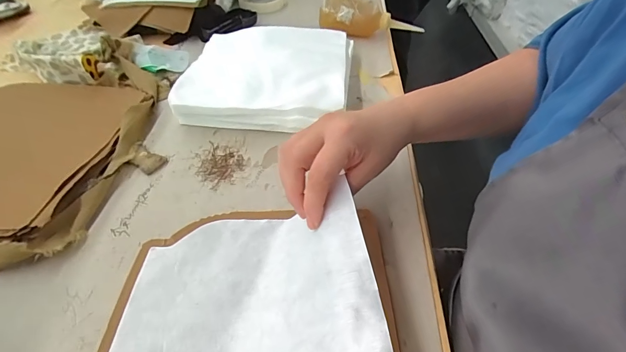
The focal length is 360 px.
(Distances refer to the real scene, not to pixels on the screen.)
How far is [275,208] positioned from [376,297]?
0.15 m

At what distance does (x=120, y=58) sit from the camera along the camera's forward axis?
0.52 meters

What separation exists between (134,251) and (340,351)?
20.7 centimetres

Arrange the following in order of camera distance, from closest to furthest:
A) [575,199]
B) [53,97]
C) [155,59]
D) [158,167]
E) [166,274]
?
1. [575,199]
2. [166,274]
3. [158,167]
4. [53,97]
5. [155,59]

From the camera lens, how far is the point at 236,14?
2.191ft

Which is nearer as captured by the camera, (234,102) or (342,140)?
(342,140)

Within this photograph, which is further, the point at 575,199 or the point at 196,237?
the point at 196,237

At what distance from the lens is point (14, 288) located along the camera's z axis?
11.70 inches

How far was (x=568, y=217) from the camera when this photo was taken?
19.1 centimetres

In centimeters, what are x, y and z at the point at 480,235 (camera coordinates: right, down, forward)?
(10.4, 3.7, 22.3)

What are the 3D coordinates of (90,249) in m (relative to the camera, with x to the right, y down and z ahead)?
(-0.202, 0.067, 0.326)

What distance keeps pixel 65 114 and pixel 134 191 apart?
19.9 cm

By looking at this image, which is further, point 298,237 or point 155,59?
point 155,59

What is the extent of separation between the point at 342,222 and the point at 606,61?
0.20 metres

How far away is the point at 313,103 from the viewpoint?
42.4 centimetres

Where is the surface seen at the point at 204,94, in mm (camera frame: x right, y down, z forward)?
(-133, -100, 439)

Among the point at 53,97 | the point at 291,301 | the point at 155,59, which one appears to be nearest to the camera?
the point at 291,301

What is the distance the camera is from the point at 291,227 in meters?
0.34

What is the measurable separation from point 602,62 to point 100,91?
54.1cm

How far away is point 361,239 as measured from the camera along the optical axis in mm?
267

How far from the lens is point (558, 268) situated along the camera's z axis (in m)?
0.18

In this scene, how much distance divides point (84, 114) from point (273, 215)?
316 millimetres

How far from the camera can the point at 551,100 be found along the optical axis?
0.27 metres
